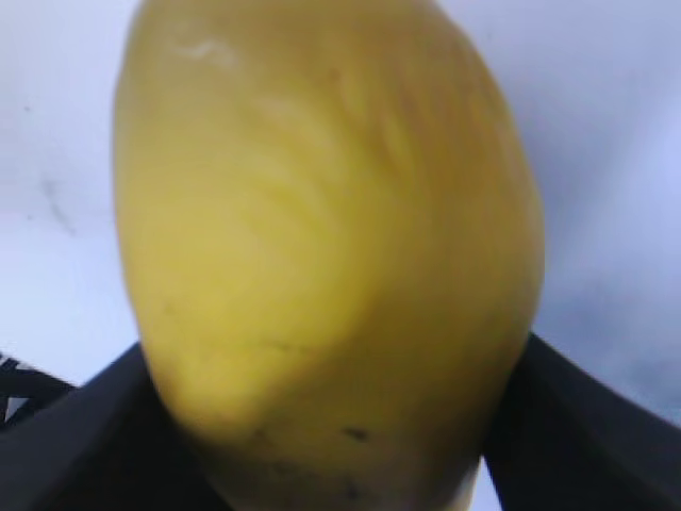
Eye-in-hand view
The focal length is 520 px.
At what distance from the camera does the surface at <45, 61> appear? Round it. approx. 12 centimeters
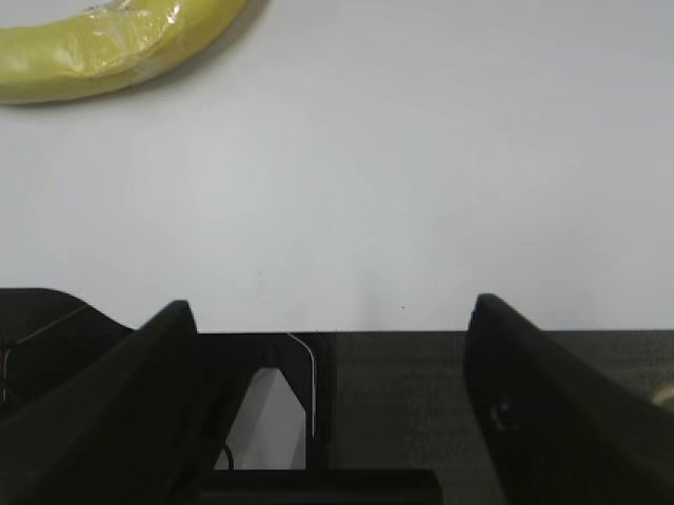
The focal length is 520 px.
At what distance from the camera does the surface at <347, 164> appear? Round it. approx. 27 centimeters
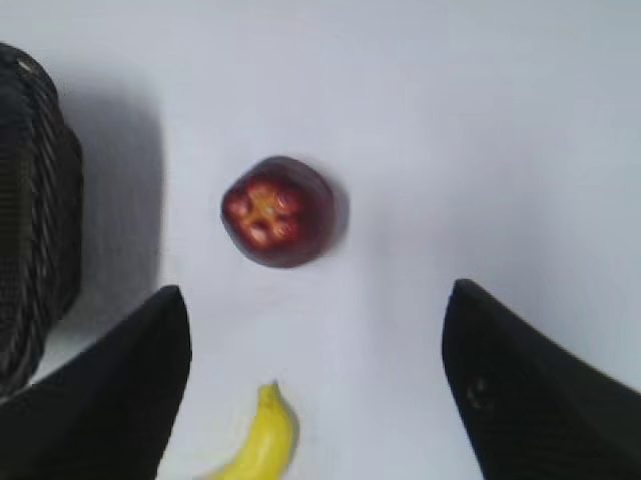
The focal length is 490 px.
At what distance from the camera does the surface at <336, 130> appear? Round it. approx. 33 centimeters
